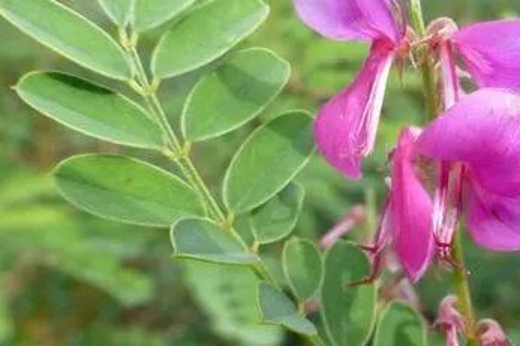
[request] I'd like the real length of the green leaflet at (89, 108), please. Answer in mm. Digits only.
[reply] 16
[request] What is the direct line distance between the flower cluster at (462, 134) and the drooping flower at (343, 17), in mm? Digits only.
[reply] 19
